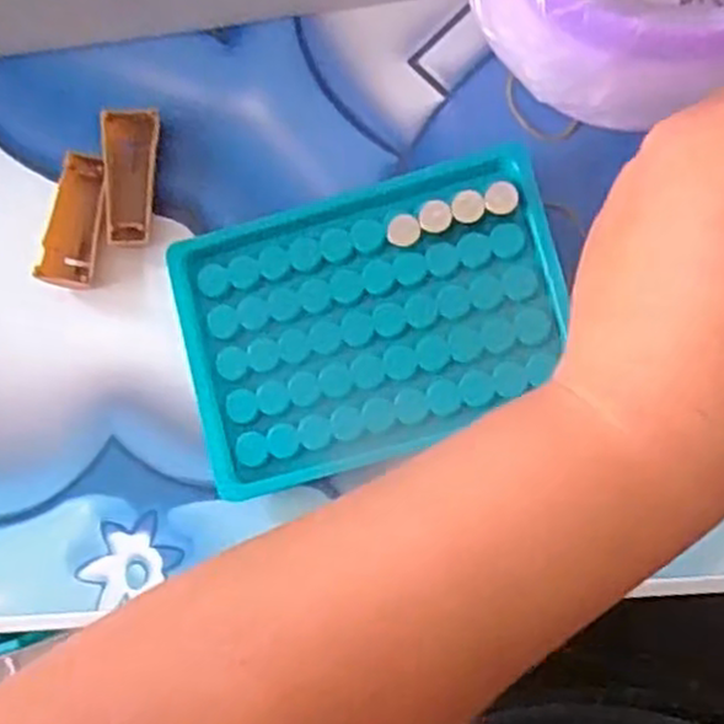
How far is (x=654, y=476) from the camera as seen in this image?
0.181m

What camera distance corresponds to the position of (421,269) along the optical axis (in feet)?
0.973

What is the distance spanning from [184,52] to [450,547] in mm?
237

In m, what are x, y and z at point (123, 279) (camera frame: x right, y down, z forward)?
(-0.088, -0.030, 0.318)

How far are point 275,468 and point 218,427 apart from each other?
0.026 metres

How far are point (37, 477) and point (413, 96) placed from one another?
0.196m

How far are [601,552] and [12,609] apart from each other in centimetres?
22.6

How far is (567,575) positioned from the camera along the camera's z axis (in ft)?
0.613

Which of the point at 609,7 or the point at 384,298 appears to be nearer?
the point at 609,7

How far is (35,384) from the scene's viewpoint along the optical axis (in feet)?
1.051

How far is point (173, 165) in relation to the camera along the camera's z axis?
0.324 meters

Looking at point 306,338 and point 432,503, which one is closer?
point 432,503

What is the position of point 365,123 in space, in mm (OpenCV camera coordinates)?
(1, -87, 317)

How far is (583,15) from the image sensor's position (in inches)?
8.64

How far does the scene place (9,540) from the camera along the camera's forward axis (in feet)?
1.024

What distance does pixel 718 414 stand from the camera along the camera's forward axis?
6.95 inches

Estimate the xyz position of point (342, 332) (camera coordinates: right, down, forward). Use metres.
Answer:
(-0.007, -0.010, 0.297)

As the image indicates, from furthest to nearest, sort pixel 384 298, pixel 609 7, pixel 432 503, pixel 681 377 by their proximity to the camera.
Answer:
pixel 384 298
pixel 609 7
pixel 432 503
pixel 681 377

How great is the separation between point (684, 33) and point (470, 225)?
9.5 cm

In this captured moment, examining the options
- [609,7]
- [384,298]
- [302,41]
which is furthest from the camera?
[302,41]

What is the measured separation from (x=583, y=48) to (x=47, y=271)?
7.96 inches

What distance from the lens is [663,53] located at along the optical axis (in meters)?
0.222

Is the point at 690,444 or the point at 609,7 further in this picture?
the point at 609,7
